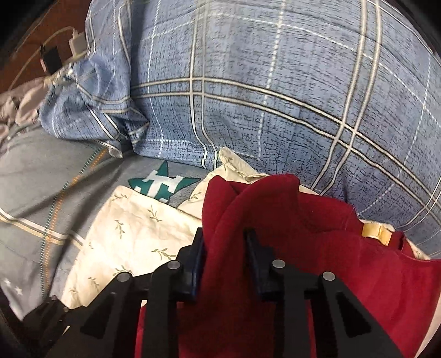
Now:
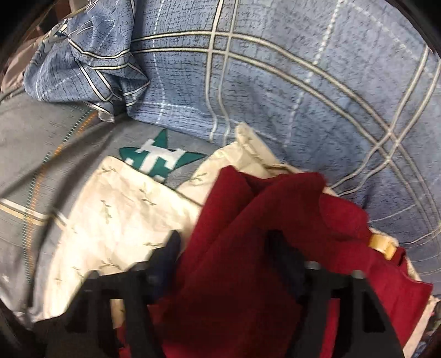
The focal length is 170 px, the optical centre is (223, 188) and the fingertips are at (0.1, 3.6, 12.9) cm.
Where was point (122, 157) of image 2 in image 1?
[131, 186]
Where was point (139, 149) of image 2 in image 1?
[145, 179]
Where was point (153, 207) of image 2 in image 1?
[159, 223]
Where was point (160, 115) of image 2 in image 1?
[161, 150]
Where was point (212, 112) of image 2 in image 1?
[201, 142]
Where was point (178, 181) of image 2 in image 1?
[178, 200]
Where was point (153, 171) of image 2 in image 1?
[158, 195]
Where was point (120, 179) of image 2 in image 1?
[130, 203]
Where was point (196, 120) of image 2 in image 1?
[190, 151]
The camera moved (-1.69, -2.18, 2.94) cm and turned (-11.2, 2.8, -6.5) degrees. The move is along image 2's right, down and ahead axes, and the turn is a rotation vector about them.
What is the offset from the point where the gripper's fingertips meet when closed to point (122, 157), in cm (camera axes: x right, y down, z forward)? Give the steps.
In image 1: (131, 186)
Lens distortion: too large to triangulate
Depth by eye ≈ 16.9 cm
Right of the camera ≈ -11.7 cm
Down from the camera ≈ -3.6 cm
From the fingertips = (right, down, depth) - fingertips = (-11.7, -3.6, 16.9) - (0.1, 3.6, 12.9) = (-11.8, -7.2, 4.0) cm
Is that point where the fingertips would close? no
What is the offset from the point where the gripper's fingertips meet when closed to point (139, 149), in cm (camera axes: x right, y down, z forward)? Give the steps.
In image 1: (145, 179)
Lens distortion: too large to triangulate
Depth by eye ≈ 17.6 cm
Right of the camera ≈ -9.8 cm
Down from the camera ≈ -4.5 cm
From the fingertips = (right, down, depth) - fingertips = (-9.8, -4.5, 17.6) - (0.1, 3.6, 12.9) = (-9.9, -8.1, 4.7) cm
Is that point where the fingertips would close? no
